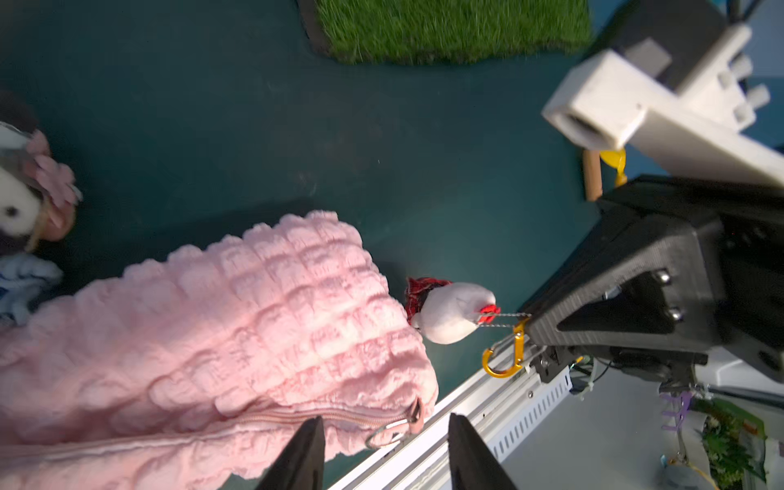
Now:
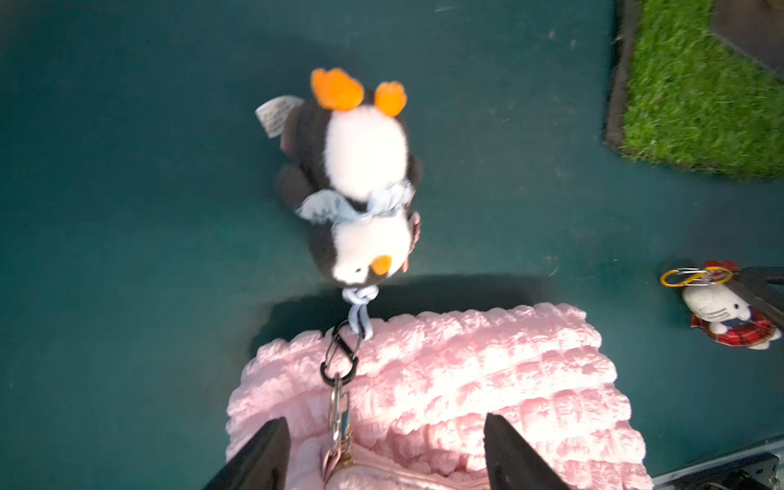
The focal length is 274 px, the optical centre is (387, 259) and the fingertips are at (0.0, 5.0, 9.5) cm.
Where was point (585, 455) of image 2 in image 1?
[343, 342]
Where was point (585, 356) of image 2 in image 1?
[321, 248]
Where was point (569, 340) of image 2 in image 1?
[302, 240]
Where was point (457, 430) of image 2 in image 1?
[185, 376]
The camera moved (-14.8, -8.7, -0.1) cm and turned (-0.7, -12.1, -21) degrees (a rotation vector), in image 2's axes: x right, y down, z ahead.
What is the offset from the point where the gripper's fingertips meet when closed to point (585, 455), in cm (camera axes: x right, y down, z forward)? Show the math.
Same point in image 1: (343, 342)
Lens distortion: small
Without the rotation = (343, 342) rotated by (0.7, 12.1, 21) degrees = (375, 326)
Shift in x = 375 − 585 = -210 px
Pixels from centre = 375 − 387 = -12 px
Depth = (focal length × move right − pixels from centre × move ahead) / shift = (274 × (-14.8) − (-12) × (-0.1)) / (-210) = (-4055.2 − 1.2) / (-210) = -4056.4 / (-210) = 19.3 cm
Right of the camera ≈ 14.0 cm
Down from the camera ≈ 12.9 cm
From the fingertips = (right, down, depth) − fingertips = (14.0, 12.9, 19.3) − (0.0, 5.0, 9.5) = (14.0, 7.9, 9.8) cm
Would the fingertips close on that exact spot? no
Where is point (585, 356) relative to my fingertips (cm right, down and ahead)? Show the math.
Same point in image 1: (321, 248)
Lens distortion: small
Without the rotation = (321, 248) rotated by (0.7, 12.1, 21) degrees = (387, 233)
Shift in x = 387 − 585 = -198 px
Pixels from centre = 387 − 387 = 0 px
Depth = (focal length × move right − pixels from centre × move ahead) / shift = (274 × (-14.8) − 0 × (-0.1)) / (-198) = (-4055.2 − 0) / (-198) = -4055.2 / (-198) = 20.5 cm
Right of the camera ≈ 14.8 cm
Down from the camera ≈ 6.7 cm
From the fingertips = (right, down, depth) − fingertips = (14.8, 6.7, 20.5) − (0.0, 5.0, 9.5) = (14.8, 1.7, 11.0) cm
Would the fingertips close on that exact spot? no
